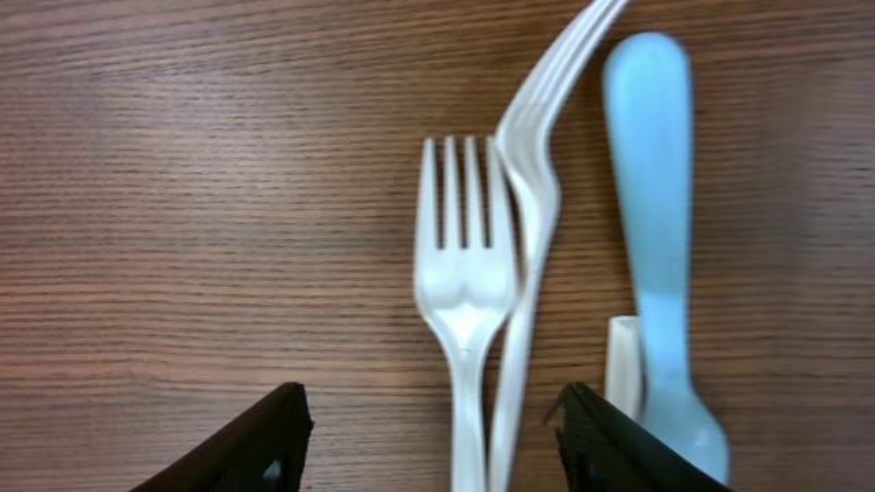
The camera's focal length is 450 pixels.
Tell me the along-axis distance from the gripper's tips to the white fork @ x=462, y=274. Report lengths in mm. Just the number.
38

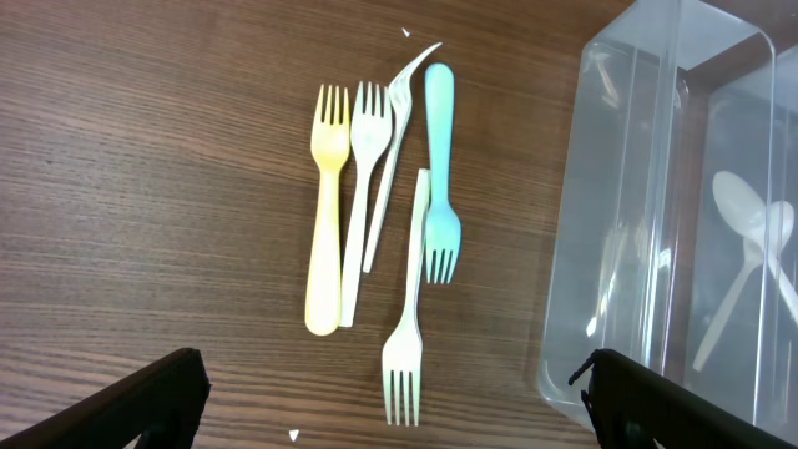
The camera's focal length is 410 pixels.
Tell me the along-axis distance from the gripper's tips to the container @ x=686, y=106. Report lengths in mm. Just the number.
297

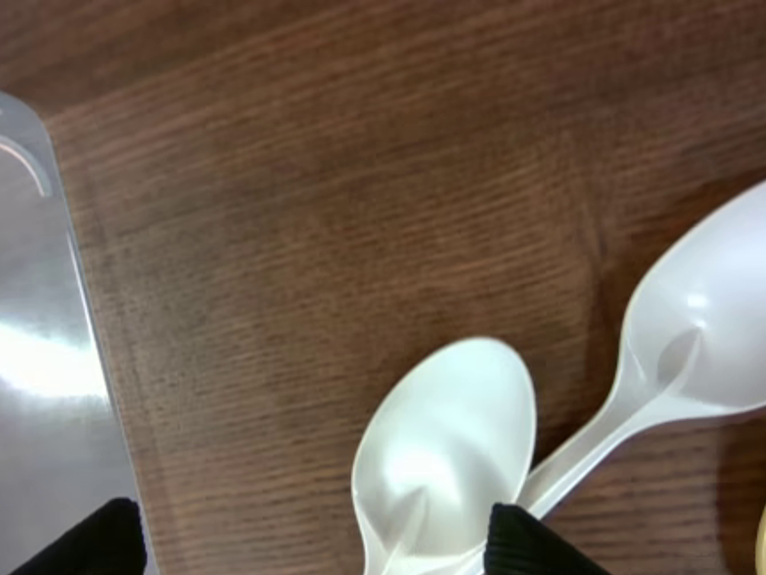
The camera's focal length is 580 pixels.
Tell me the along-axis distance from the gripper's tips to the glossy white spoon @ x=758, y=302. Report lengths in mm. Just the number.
35

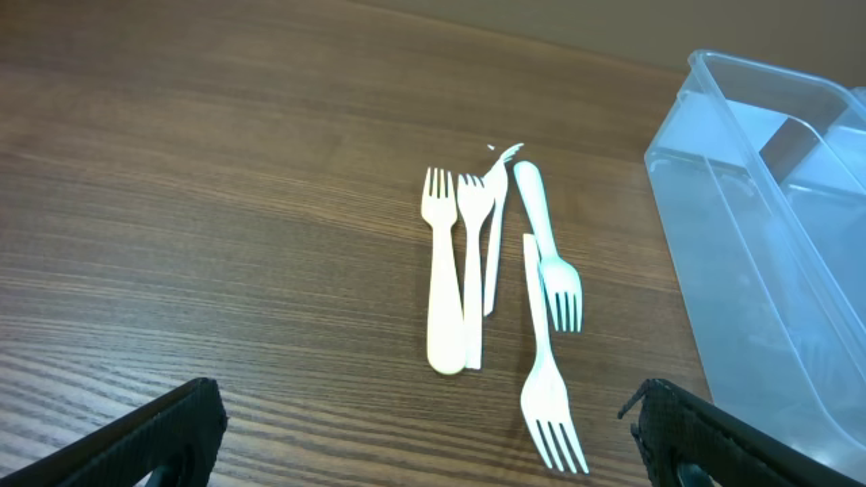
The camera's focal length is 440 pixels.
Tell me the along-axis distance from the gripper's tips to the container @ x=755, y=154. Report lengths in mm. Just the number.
183

